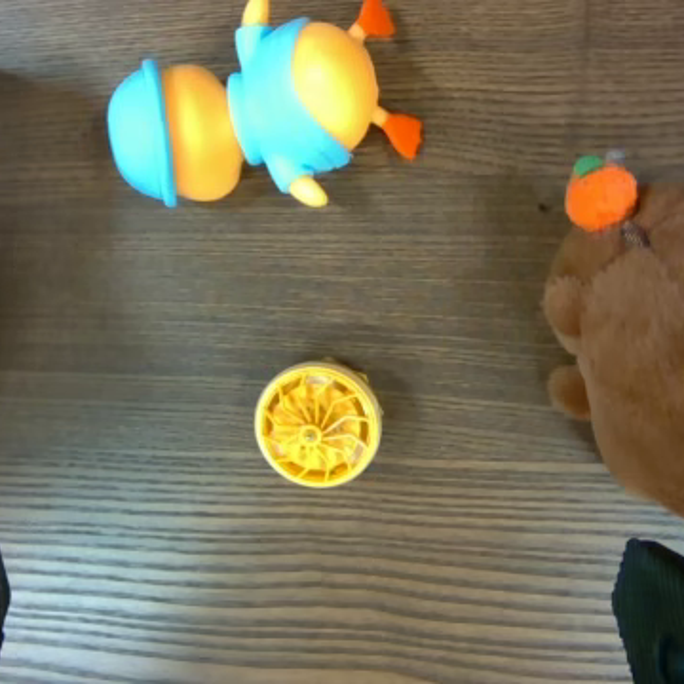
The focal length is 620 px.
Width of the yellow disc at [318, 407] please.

0.051 m

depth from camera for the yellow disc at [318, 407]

0.247 m

